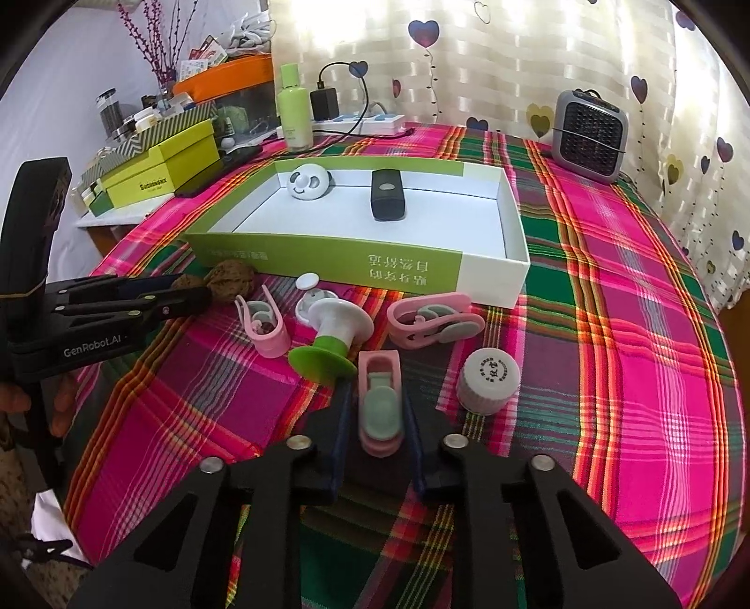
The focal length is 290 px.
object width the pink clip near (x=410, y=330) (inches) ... 1.0
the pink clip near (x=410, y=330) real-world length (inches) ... 1.6
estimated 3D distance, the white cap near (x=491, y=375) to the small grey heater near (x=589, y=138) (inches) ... 16.0
